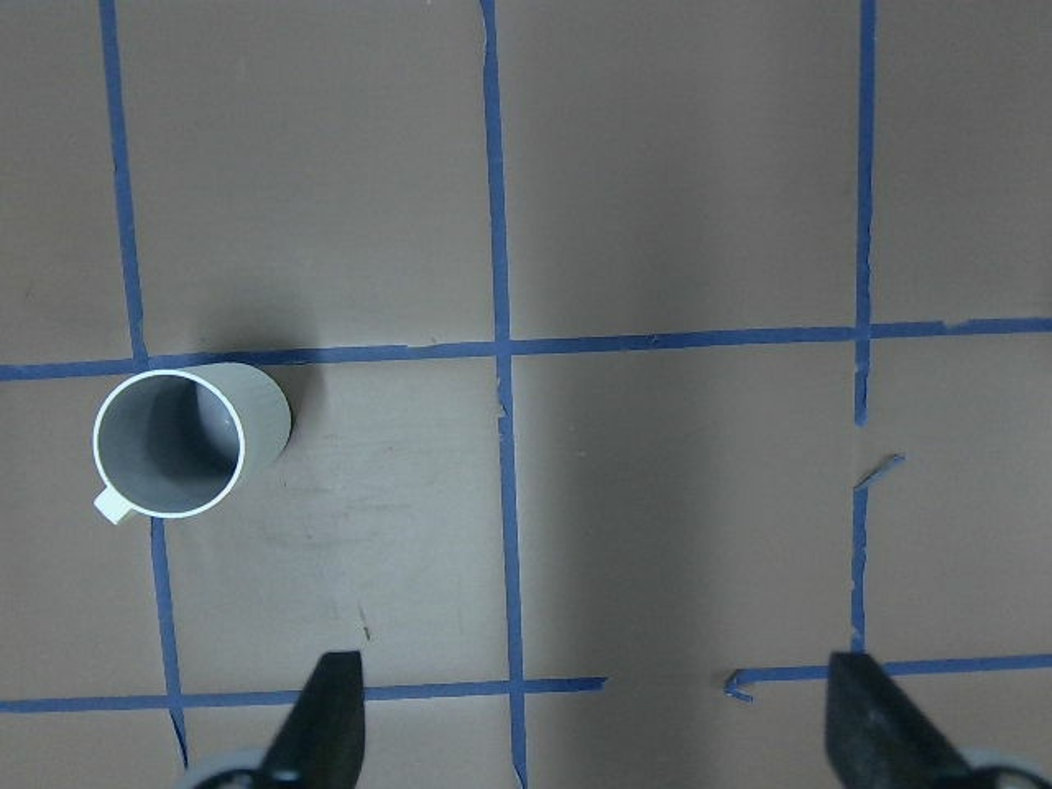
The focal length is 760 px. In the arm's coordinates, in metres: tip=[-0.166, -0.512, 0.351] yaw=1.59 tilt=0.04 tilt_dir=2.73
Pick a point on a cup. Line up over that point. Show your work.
Cup: pixel (181, 436)
Where the gripper would land: (543, 444)
Error right in the picture ~ -0.242 m
Error up in the picture ~ 0.011 m
Picture right, in the arm's axes = (cos(yaw), sin(yaw)) = (cos(1.59), sin(1.59)) = (-0.019, 1.000)
Picture up, in the arm's axes = (-sin(yaw), cos(yaw)) = (-1.000, -0.019)
Move = error right * picture right + error up * picture up = -0.242 * (-0.019, 1.000) + 0.011 * (-1.000, -0.019) = (-0.006, -0.242) m
Target = tip + move = (-0.166, -0.512) + (-0.006, -0.242) = (-0.172, -0.754) m
Length of the move = sqrt((-0.006)**2 + (-0.242)**2) = 0.242 m
Already lined up (within 0.02 m)? 0.242 >= 0.02, so no
